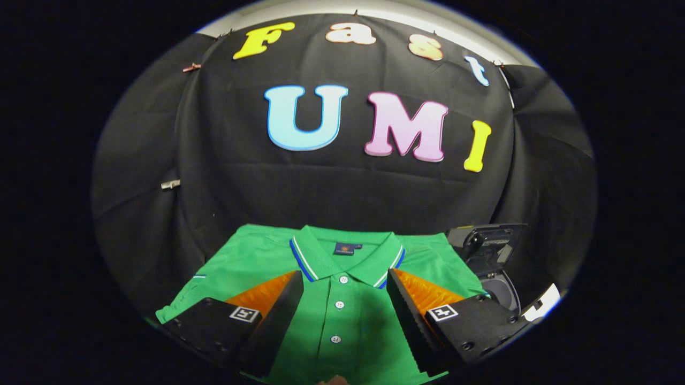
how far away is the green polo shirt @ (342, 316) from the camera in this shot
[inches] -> 5.0 in
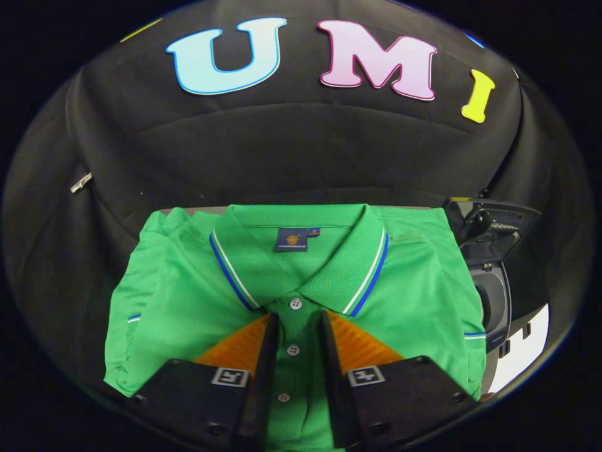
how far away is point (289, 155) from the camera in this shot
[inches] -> 25.0 in
